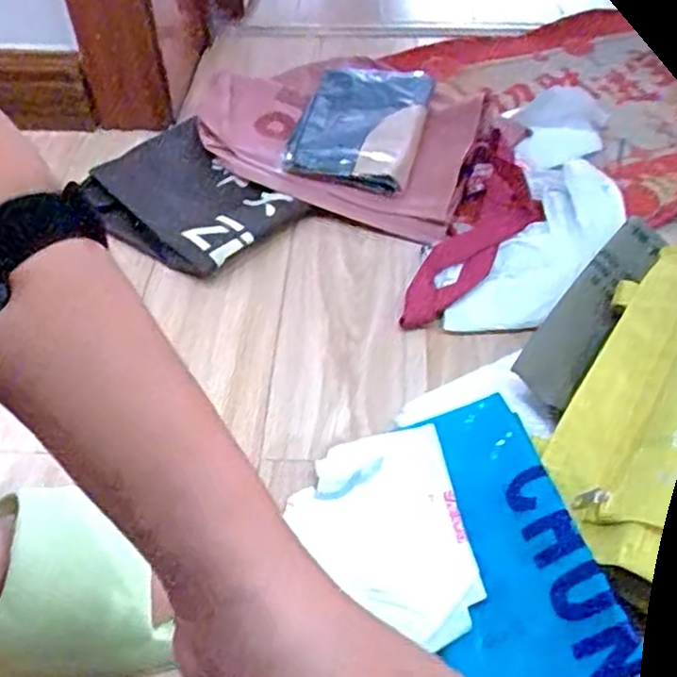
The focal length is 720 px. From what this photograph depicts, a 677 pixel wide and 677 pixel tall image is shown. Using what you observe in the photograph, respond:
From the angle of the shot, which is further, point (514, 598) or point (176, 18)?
point (176, 18)

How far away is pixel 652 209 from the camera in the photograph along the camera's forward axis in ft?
2.299

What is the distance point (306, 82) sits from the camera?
0.782 metres

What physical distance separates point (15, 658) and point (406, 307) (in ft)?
1.246

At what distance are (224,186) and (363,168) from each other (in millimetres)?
139

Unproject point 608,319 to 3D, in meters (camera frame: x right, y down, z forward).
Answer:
(0.206, -0.015, 0.551)

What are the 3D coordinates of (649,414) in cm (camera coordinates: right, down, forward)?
(19.4, 4.7, 45.0)

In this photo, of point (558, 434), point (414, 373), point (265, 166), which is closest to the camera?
point (558, 434)

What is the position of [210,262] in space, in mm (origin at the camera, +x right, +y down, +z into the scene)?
(-114, -68, 643)

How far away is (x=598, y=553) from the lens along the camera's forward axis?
407 millimetres

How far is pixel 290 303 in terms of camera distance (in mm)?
634

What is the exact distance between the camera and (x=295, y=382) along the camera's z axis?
0.592m

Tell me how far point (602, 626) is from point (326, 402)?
0.869 ft

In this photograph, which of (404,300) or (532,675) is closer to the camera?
(532,675)

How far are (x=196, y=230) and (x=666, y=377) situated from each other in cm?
40.2

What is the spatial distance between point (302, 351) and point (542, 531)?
25.9 centimetres

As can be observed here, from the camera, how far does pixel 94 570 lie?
39.4 cm

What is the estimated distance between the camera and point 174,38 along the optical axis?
972 mm

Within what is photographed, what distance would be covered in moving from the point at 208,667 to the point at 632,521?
27.9 centimetres

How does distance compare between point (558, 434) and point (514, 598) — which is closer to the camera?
point (514, 598)

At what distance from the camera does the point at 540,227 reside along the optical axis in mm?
646

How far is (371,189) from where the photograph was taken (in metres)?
0.699

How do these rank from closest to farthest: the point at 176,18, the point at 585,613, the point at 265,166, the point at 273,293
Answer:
1. the point at 585,613
2. the point at 273,293
3. the point at 265,166
4. the point at 176,18
